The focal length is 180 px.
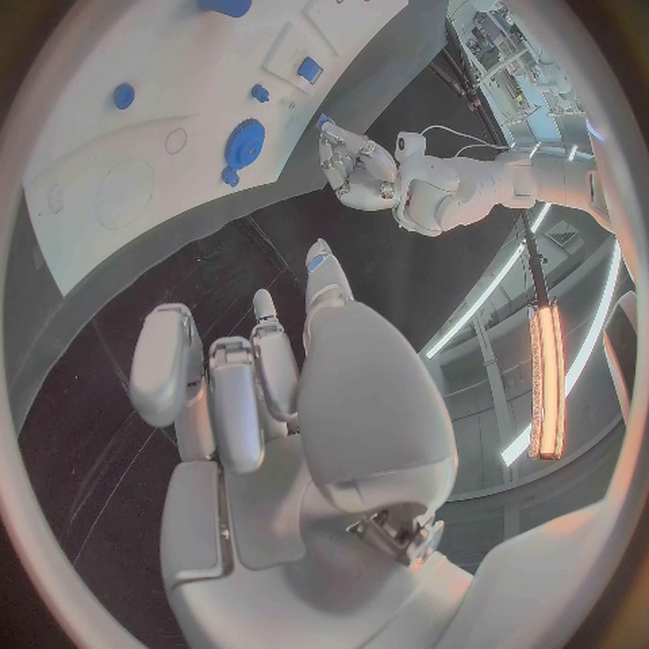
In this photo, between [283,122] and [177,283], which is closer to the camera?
[283,122]

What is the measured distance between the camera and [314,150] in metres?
0.380

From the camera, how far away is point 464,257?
962mm

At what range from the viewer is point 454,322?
6.674 feet

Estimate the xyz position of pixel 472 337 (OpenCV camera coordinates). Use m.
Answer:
(2.333, 0.157, 2.179)

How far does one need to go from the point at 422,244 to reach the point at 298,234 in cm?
74.6

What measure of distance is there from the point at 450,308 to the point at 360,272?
2.350 ft

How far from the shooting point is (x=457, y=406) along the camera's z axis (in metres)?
2.176

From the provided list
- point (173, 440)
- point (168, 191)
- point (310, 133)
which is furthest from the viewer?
point (173, 440)

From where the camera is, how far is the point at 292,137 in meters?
0.270

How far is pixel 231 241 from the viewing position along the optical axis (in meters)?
0.738

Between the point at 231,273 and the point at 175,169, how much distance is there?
650 mm

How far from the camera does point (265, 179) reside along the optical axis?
0.317 meters

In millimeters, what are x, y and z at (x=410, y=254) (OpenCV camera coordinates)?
(559, -339, 998)

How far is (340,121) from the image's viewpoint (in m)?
0.337

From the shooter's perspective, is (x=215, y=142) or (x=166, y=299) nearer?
(x=215, y=142)

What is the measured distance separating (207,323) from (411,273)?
3.716 feet

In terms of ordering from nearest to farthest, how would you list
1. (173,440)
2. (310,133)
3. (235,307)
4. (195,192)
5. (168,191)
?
(168,191), (195,192), (310,133), (173,440), (235,307)

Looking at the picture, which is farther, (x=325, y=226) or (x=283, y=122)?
(x=325, y=226)

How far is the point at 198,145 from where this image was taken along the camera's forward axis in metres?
0.135

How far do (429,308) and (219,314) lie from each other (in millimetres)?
1254

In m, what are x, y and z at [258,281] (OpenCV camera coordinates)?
(-0.284, -0.163, 0.835)

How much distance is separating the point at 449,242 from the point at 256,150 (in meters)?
1.197
